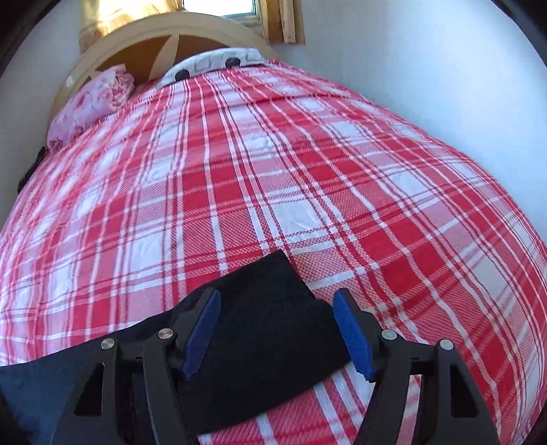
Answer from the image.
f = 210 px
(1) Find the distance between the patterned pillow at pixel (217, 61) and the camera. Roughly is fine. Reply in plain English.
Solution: Somewhere near 84 cm.
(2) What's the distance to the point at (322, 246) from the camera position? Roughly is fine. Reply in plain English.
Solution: It's about 20 cm away.
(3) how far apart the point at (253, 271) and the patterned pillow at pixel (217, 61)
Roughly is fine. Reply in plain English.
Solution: ~113 cm
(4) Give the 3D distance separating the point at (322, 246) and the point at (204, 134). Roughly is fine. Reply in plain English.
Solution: Around 32 cm.
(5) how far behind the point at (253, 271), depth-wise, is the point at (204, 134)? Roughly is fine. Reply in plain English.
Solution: 19 cm more distance.
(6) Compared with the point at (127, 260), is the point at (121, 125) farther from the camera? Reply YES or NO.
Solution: YES
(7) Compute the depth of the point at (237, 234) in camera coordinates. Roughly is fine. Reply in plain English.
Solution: Maybe 21 cm.
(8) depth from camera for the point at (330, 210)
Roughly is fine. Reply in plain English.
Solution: Estimated at 23 cm.
